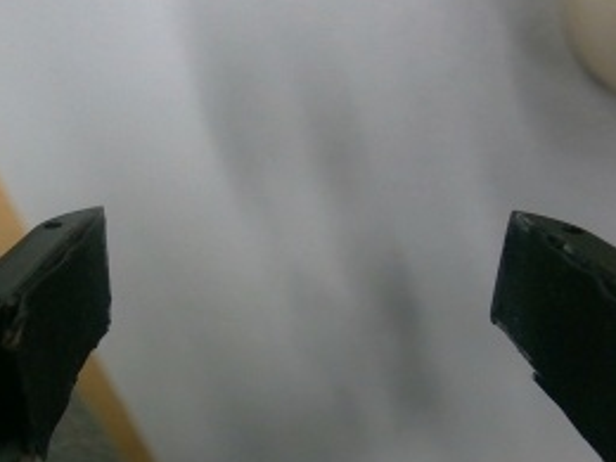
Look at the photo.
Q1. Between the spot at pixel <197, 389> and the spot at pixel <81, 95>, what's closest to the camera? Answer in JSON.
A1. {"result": "spot at pixel <81, 95>"}

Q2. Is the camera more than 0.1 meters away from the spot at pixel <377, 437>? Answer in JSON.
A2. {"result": true}

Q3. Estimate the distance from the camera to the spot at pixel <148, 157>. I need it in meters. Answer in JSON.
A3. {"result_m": 0.153}

